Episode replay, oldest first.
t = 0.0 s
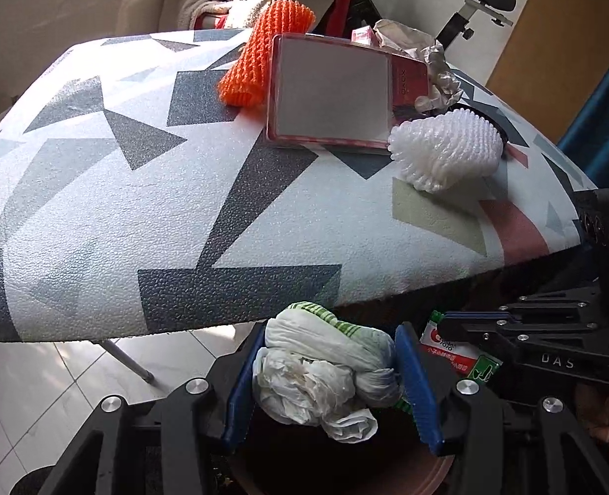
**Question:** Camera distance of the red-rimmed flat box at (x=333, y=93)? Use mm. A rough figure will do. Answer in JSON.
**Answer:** {"estimate_mm": 236}

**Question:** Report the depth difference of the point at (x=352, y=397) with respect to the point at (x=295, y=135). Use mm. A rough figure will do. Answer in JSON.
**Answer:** {"estimate_mm": -138}

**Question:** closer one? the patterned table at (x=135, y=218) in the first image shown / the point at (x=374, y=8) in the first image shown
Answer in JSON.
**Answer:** {"estimate": "patterned table at (x=135, y=218) in the first image shown"}

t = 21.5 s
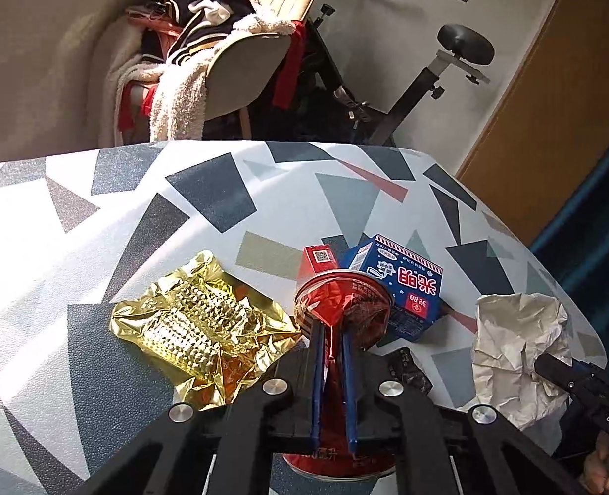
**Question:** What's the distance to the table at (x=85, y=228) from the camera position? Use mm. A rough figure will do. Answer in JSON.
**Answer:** {"estimate_mm": 267}

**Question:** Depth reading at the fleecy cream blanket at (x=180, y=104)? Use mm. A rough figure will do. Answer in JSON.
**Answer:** {"estimate_mm": 603}

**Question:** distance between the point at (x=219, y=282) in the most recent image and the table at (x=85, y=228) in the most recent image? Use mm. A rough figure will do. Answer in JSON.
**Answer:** {"estimate_mm": 174}

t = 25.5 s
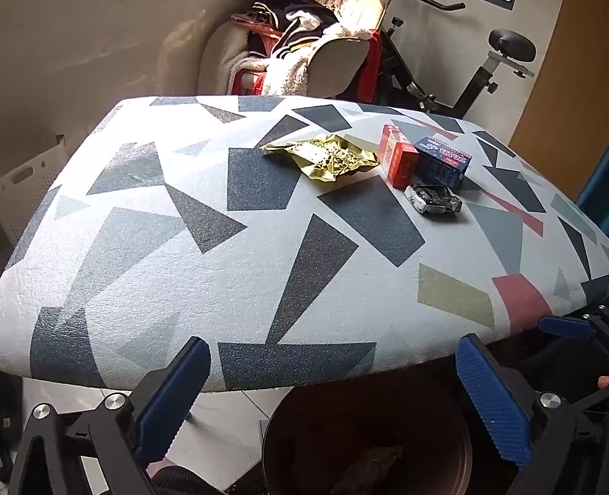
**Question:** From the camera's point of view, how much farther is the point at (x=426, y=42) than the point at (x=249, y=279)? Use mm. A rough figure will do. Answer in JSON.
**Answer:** {"estimate_mm": 969}

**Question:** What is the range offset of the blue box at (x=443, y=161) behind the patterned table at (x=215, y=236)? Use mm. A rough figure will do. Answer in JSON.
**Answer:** {"estimate_mm": 97}

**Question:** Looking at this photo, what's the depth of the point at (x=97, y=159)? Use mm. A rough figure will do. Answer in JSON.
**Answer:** {"estimate_mm": 366}

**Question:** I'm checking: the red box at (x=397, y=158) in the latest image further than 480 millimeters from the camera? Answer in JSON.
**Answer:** {"estimate": false}

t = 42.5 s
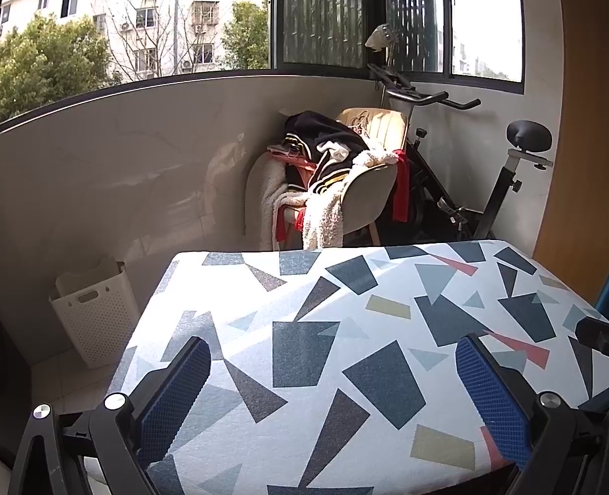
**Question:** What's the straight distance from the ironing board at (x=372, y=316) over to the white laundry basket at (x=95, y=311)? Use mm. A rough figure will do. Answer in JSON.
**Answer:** {"estimate_mm": 975}

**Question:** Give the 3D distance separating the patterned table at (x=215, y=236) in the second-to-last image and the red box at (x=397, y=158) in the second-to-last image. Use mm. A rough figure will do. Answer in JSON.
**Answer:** {"estimate_mm": 241}

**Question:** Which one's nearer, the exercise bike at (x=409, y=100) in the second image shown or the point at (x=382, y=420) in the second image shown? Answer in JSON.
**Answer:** {"estimate": "point at (x=382, y=420) in the second image shown"}

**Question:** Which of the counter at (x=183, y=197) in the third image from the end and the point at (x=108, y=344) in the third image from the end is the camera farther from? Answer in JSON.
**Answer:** {"estimate": "counter at (x=183, y=197) in the third image from the end"}

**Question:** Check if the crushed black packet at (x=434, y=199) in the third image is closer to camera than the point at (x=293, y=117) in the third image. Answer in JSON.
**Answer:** {"estimate": true}

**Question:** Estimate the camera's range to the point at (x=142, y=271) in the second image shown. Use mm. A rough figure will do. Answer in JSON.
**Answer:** {"estimate_mm": 257}

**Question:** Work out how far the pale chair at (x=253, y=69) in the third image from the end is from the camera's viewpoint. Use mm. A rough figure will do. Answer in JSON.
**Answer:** {"estimate_mm": 737}

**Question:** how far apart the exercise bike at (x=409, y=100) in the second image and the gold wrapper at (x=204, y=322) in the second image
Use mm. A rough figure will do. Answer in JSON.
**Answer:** {"estimate_mm": 1011}

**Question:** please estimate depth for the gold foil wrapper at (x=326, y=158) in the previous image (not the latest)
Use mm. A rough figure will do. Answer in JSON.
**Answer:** {"estimate_mm": 368}

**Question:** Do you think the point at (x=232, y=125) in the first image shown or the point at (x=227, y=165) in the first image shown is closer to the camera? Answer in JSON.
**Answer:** {"estimate": "point at (x=227, y=165) in the first image shown"}

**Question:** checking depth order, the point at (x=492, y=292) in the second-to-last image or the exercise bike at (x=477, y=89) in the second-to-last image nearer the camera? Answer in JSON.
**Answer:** {"estimate": "point at (x=492, y=292) in the second-to-last image"}

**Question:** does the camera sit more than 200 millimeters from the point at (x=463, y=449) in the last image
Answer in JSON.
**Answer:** {"estimate": true}

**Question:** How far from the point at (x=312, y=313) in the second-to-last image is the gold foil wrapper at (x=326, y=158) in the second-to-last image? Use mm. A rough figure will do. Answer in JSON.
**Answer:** {"estimate_mm": 210}

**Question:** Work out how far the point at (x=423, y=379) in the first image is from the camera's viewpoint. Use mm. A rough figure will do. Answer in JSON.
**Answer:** {"estimate_mm": 80}

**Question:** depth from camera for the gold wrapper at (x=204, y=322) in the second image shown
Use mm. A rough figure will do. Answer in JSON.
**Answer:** {"estimate_mm": 217}

